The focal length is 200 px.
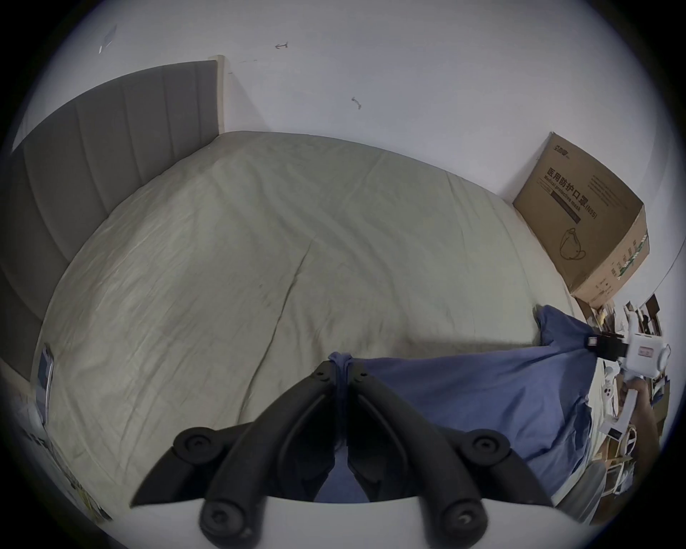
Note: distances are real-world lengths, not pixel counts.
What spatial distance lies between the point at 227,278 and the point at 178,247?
0.400ft

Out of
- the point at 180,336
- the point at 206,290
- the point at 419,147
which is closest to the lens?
the point at 180,336

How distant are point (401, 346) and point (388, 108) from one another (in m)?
0.845

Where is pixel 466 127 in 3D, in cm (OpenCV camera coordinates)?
(52.3, -62.6, 60.5)

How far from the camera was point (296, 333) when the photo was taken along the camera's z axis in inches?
8.50

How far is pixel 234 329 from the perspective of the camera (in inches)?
8.00

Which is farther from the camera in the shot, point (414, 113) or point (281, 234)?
point (414, 113)

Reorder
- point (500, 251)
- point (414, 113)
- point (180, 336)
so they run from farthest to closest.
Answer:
point (414, 113), point (500, 251), point (180, 336)

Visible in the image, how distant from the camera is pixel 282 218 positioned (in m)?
0.330

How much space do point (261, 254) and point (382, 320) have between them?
0.617ft

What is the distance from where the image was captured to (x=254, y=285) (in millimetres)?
242

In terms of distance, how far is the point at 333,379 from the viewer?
8.7cm

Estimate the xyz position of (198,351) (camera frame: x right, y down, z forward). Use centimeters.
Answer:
(-15.9, 8.4, 17.7)

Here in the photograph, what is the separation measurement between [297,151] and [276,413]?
0.665 metres

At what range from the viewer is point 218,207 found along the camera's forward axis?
0.324 m

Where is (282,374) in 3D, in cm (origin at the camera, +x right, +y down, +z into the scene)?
(-6.2, 10.1, 18.6)

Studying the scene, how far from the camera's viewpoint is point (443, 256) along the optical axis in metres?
0.350

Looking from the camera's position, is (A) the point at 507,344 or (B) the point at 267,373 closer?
(B) the point at 267,373

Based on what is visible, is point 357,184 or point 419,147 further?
point 419,147

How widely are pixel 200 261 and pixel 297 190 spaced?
0.800 feet

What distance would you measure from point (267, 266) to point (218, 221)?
0.143 metres

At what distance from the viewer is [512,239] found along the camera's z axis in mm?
499

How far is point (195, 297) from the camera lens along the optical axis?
214 millimetres
